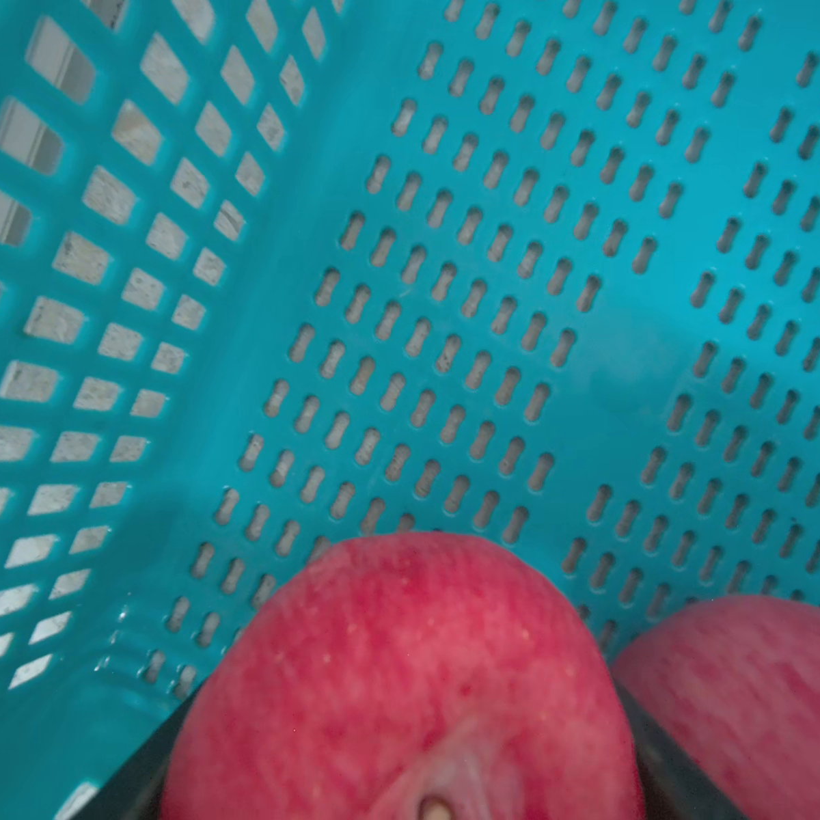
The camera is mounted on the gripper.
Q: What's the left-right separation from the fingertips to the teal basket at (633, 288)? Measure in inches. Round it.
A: Roughly 2 inches to the right.
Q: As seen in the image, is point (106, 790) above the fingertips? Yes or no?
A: No.
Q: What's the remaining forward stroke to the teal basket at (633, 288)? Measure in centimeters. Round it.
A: 7 centimeters in the pointing direction.
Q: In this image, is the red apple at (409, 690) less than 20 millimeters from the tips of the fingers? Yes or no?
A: No
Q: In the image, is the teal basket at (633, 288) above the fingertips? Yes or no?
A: Yes.
